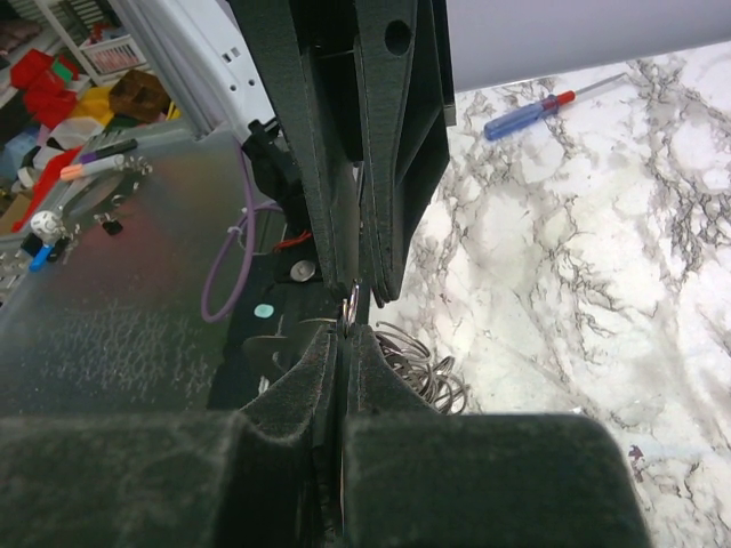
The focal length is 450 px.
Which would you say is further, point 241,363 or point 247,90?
point 241,363

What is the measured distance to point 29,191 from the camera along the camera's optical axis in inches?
77.79

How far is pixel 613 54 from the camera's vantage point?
647 millimetres

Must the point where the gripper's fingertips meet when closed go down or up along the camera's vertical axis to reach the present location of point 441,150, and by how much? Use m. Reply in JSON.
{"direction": "up", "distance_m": 0.071}

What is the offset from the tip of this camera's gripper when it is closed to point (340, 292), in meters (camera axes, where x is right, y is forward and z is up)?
(-0.004, 0.000, 0.014)

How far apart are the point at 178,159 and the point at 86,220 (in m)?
0.17

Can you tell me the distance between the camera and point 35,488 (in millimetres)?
30

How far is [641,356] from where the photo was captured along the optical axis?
355 mm

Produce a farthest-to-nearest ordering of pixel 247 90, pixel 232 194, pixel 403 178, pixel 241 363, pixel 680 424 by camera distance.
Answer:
pixel 232 194
pixel 241 363
pixel 247 90
pixel 680 424
pixel 403 178

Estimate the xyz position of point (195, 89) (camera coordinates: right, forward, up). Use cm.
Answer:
(-28.3, 72.7, 30.7)

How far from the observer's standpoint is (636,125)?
519 mm

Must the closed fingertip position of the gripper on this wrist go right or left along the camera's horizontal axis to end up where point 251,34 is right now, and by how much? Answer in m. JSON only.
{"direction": "left", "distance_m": 0.031}

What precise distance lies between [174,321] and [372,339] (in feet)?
1.48

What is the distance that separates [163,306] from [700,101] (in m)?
0.68

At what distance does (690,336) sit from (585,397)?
10.1 cm

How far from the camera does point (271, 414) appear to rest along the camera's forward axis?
0.08 meters

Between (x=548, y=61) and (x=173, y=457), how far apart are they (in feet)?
2.52

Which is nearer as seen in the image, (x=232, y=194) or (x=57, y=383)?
(x=57, y=383)

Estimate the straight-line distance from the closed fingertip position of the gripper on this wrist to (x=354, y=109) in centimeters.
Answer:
8.5

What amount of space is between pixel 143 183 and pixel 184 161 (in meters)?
0.07

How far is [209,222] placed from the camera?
61.4 centimetres

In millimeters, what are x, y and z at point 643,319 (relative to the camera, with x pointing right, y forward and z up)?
(232, 374, -35)

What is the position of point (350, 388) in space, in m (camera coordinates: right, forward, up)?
(-0.004, 0.090, -0.022)

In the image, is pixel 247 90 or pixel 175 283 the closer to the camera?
pixel 247 90

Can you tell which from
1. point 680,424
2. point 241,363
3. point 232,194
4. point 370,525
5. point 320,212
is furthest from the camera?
point 232,194

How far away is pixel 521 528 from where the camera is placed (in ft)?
0.09

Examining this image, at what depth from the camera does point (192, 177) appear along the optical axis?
2.292ft
